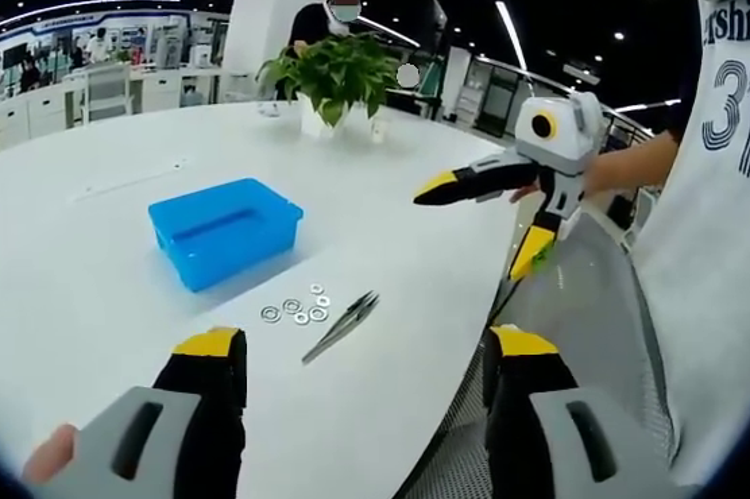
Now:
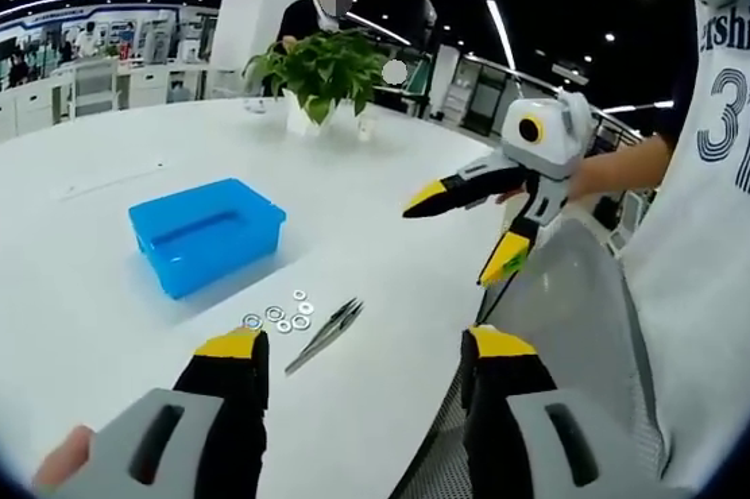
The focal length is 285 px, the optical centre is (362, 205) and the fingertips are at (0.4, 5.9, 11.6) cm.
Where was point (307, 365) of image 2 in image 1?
[323, 355]
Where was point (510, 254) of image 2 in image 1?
[537, 247]
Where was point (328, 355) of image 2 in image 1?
[345, 345]
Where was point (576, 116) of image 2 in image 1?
[588, 114]
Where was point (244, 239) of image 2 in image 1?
[263, 235]
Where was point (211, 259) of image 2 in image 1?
[229, 254]
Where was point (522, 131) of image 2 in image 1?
[535, 127]
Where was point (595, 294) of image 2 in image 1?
[609, 292]
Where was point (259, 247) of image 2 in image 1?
[277, 243]
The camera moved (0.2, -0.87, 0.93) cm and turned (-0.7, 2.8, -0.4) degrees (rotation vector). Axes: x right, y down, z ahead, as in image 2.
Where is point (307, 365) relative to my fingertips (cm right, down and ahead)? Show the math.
Match in image 1: (323, 355)
Lens distortion: too large to triangulate
Estimated depth: about 21.9 cm
Right of the camera: about -4.9 cm
Down from the camera: about 14.2 cm
From the fingertips = (right, down, depth) - fingertips = (-4.9, 14.2, 21.9) - (0.4, 5.9, 11.6) = (-5.3, 8.3, 10.3) cm
Between the fingers? no
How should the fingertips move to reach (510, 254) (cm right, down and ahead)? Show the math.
Match in image 1: (537, 247)
Lens distortion: too large to triangulate
Estimated depth: about 19.7 cm
Right of the camera: about 11.4 cm
Down from the camera: about 3.8 cm
From the fingertips = (right, down, depth) - fingertips = (11.4, 3.8, 19.7) - (0.4, 5.9, 11.6) = (11.0, -2.1, 8.1) cm
Between the fingers? no
